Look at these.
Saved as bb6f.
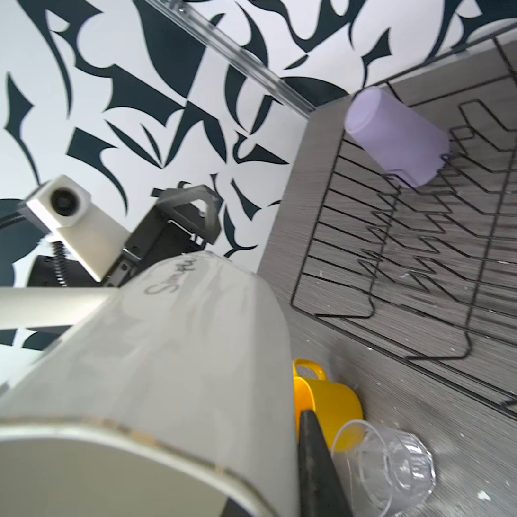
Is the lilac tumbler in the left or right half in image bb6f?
right
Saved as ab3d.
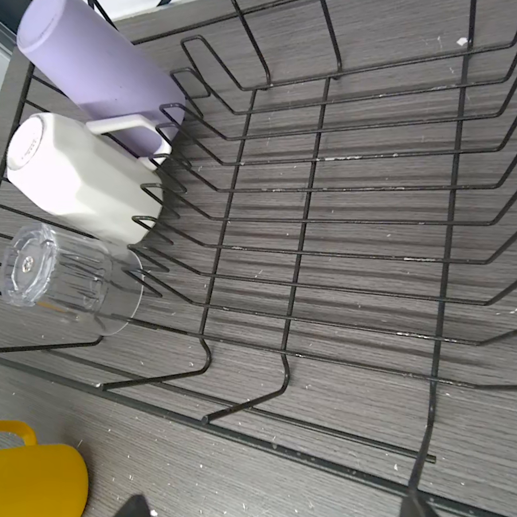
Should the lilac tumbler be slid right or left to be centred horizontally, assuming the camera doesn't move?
right
